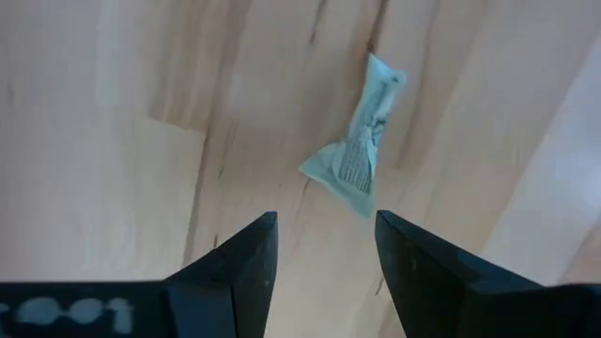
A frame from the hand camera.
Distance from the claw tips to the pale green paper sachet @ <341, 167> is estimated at 0.02 meters.
